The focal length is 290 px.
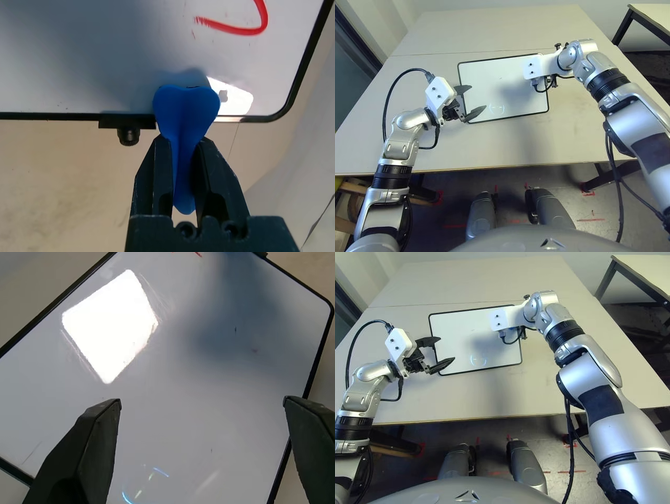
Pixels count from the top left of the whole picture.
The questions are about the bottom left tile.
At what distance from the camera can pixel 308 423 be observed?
0.336 ft

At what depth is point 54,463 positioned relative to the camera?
84mm

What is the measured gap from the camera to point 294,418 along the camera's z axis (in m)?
0.116

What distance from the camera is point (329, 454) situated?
86 mm

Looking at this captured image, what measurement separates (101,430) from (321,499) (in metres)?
0.078

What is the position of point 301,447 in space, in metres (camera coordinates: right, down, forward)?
(0.052, 0.027, 0.107)

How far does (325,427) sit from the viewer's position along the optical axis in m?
0.092

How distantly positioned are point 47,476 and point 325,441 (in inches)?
3.36

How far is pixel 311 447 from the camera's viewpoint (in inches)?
3.89

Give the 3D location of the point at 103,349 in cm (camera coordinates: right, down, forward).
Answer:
(-5.5, -2.4, 25.5)

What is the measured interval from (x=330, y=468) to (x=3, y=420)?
0.223 m

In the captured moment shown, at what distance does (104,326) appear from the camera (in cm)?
26.4

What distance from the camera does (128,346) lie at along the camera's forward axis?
0.261 meters
